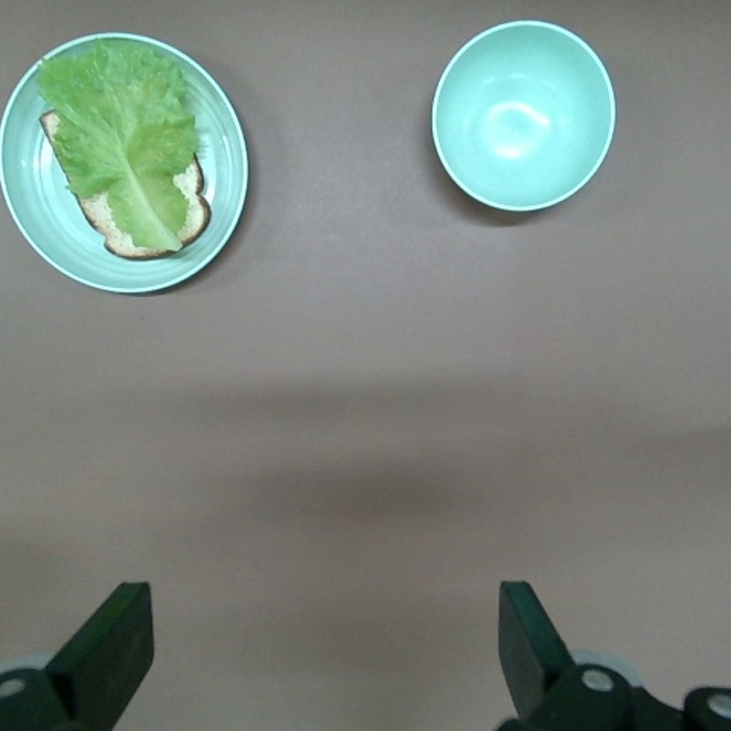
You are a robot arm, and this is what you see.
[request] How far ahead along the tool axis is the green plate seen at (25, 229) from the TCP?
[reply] 32.5 cm
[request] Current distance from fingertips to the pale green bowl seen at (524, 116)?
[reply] 43.1 cm
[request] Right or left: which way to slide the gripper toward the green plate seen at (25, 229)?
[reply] Left
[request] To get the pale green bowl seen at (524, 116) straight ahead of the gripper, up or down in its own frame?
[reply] Up
